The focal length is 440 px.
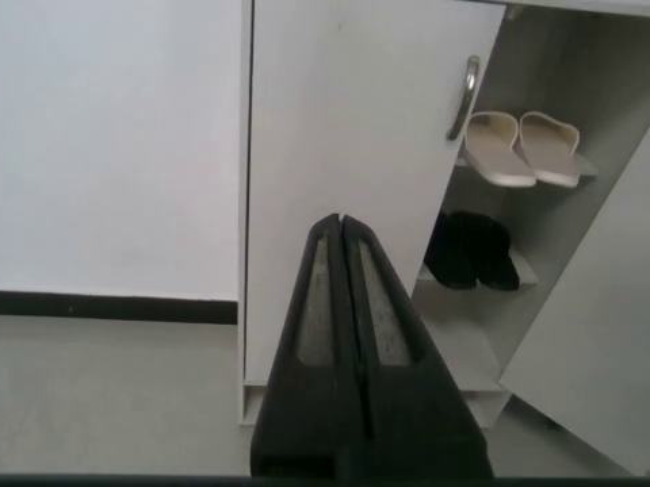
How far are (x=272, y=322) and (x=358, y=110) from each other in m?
0.320

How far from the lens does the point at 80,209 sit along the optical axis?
790mm

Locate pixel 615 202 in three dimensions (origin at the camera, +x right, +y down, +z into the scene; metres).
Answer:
(0.364, -0.052, 0.572)

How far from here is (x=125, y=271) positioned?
2.883 ft

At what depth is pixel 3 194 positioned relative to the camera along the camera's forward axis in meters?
0.759

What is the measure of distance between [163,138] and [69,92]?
0.152m

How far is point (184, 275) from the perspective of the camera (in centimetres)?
89.7

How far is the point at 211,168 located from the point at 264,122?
1.145 feet

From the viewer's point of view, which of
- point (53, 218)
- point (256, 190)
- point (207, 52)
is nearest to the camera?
point (256, 190)

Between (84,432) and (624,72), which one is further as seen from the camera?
(84,432)

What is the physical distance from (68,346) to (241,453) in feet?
1.397

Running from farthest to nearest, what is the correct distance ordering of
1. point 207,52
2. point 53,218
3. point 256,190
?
point 53,218 > point 207,52 > point 256,190

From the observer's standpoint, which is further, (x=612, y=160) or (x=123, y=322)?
(x=123, y=322)

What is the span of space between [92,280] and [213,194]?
0.333 meters

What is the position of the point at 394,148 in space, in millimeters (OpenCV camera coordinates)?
(75, -104, 488)

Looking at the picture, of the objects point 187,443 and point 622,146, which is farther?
point 187,443

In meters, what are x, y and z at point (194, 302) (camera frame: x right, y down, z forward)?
(-0.280, 0.126, 0.932)

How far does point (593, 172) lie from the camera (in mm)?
615

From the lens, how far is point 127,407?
31.84 inches

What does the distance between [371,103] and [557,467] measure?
2.656 ft

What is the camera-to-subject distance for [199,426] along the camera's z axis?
80.4 centimetres

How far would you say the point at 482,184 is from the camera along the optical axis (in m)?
0.830

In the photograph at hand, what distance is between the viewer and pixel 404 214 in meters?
0.544
